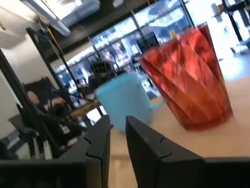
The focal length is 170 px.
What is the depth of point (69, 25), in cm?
444.6
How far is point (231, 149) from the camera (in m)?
0.154
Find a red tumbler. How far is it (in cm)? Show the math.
Location: (187, 78)
Edges: (171, 39), (215, 127)
Size in the image = sqrt((215 - 171)^2 + (127 - 39)^2) = 98 px
True size: about 11.3 cm
Depth = focal length * true size / size in the image = 170 * 11.3 / 98 = 19.6 cm
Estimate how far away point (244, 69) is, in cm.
260.7
